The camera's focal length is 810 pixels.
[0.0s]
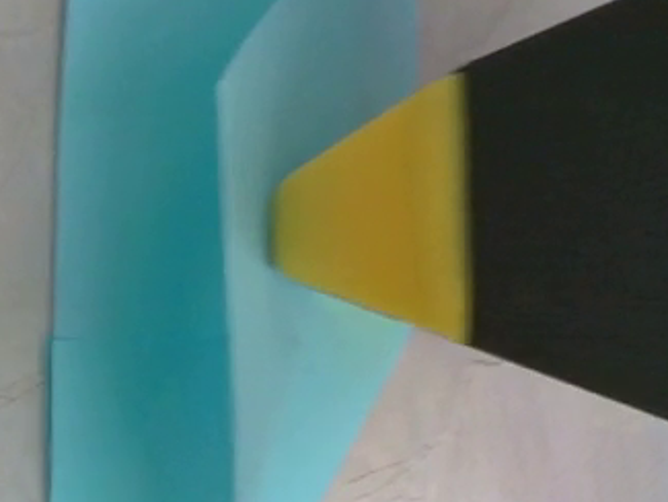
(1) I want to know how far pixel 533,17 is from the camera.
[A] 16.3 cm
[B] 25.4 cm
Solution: B
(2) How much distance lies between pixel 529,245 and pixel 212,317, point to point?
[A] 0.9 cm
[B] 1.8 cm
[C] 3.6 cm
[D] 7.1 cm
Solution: D
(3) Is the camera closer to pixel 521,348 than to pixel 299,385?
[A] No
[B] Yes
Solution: B
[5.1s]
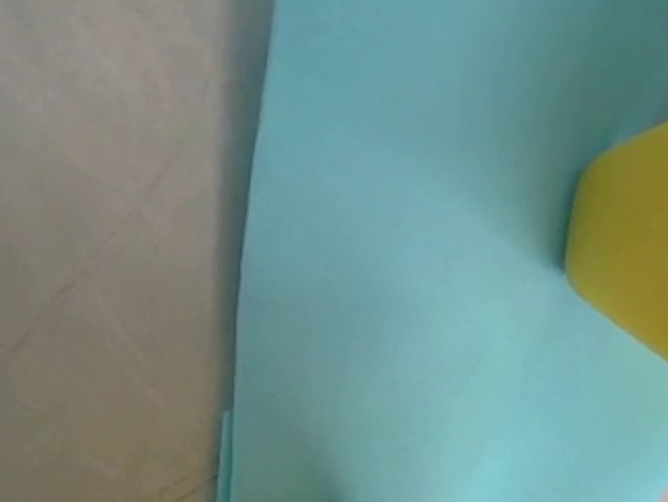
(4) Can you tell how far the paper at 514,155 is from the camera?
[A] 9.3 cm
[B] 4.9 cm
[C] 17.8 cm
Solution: A
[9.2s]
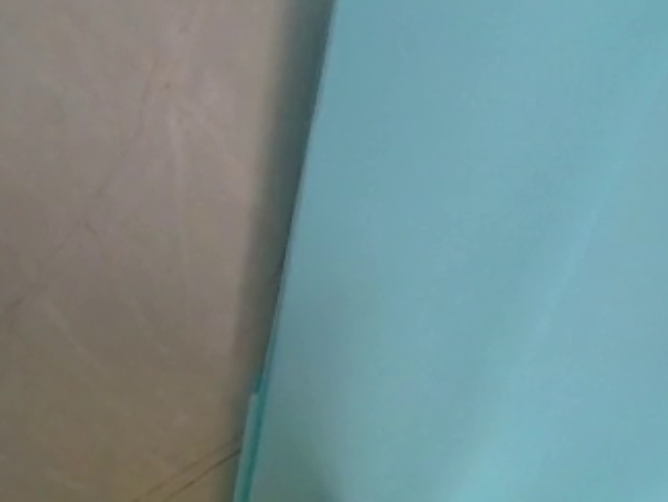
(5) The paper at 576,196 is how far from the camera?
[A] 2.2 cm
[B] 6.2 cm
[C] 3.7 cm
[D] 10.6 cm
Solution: D
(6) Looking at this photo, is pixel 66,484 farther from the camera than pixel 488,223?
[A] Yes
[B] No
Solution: B
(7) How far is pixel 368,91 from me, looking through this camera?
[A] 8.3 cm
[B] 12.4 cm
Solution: A
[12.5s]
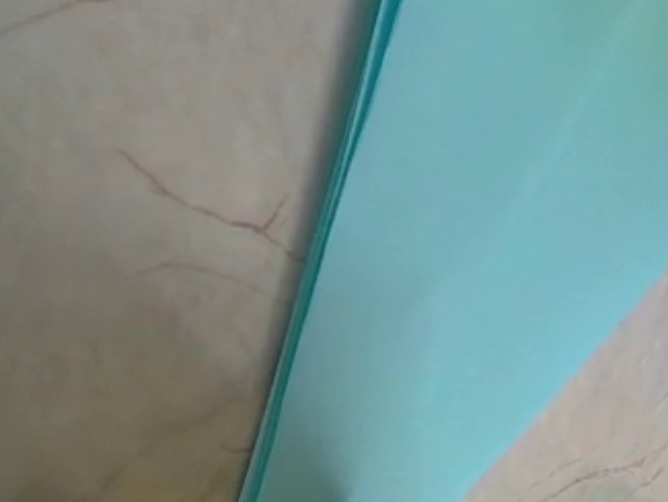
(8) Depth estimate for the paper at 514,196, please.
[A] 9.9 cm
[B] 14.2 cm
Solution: A
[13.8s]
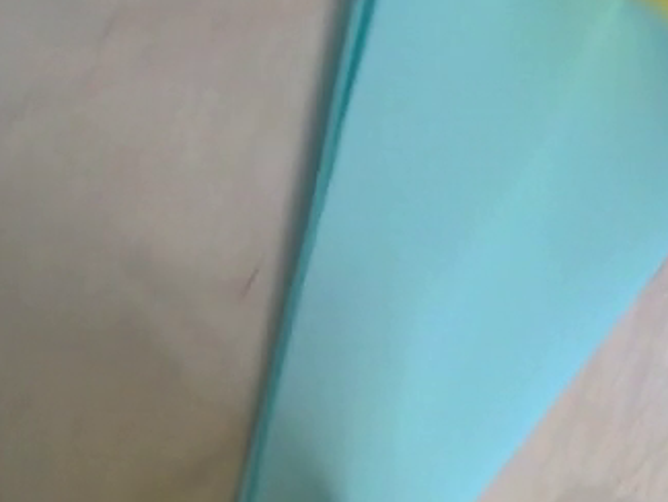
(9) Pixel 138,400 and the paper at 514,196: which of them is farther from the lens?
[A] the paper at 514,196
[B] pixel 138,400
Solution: A
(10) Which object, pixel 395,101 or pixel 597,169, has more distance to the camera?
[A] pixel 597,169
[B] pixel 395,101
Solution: A
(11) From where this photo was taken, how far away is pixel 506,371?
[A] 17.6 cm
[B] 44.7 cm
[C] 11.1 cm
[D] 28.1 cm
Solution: C
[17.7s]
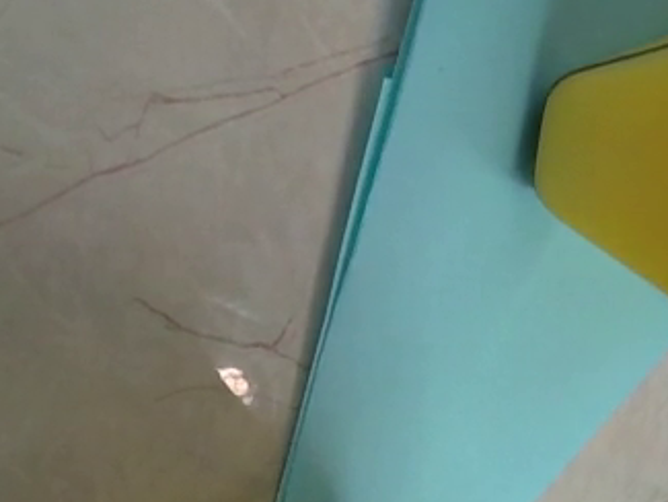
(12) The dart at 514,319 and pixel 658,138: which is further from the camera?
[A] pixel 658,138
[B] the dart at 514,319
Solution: B
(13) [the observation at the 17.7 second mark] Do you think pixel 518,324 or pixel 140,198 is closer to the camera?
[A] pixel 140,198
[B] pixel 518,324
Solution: A
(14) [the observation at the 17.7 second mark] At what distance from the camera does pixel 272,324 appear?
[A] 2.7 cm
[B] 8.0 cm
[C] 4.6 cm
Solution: B
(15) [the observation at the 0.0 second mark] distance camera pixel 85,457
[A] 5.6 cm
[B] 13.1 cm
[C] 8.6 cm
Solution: B
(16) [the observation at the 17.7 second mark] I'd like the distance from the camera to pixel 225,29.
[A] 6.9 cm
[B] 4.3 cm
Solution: A
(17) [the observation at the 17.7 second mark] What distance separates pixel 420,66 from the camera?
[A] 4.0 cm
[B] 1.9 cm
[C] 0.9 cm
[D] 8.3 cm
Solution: D
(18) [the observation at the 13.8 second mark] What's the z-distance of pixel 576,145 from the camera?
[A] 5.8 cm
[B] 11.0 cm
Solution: B
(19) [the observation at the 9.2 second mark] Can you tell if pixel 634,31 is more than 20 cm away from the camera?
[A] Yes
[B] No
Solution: B
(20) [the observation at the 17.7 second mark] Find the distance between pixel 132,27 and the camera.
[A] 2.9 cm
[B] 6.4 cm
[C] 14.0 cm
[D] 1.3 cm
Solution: B
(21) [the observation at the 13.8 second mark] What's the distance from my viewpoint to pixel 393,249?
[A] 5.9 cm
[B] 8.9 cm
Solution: B
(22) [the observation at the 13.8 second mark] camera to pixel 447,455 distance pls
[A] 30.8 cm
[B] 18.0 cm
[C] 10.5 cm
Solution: C
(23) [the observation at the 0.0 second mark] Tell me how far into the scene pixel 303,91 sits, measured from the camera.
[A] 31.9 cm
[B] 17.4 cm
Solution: B
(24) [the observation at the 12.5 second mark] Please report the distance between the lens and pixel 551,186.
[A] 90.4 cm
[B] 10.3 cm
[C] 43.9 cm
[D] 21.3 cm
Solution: B
